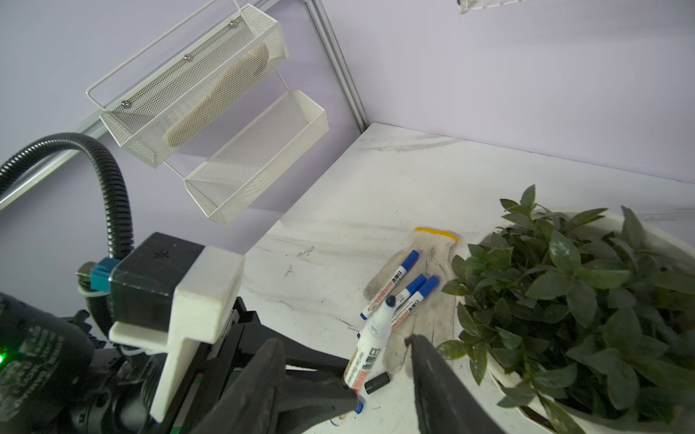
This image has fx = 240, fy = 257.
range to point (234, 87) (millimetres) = 444
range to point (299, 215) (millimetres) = 661
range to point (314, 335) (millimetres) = 432
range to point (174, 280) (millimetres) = 97
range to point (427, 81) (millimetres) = 514
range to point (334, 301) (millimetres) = 454
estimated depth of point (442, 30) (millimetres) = 418
